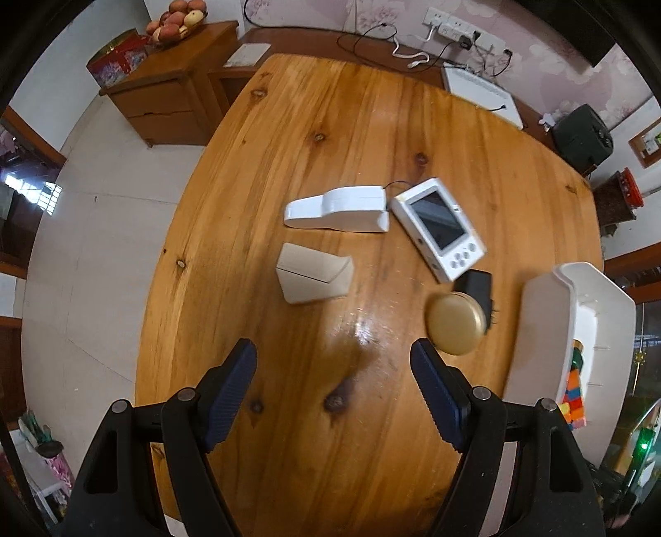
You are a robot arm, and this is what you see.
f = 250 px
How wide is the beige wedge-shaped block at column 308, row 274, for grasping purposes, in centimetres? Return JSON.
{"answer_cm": 4.0}
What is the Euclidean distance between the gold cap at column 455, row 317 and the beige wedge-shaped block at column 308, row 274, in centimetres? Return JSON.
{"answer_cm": 12.1}
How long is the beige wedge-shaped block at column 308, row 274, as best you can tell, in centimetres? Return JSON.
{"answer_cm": 5.8}
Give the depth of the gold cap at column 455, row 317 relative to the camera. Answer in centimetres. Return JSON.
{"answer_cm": 18.3}
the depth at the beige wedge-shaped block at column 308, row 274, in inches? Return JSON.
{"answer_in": 7.6}
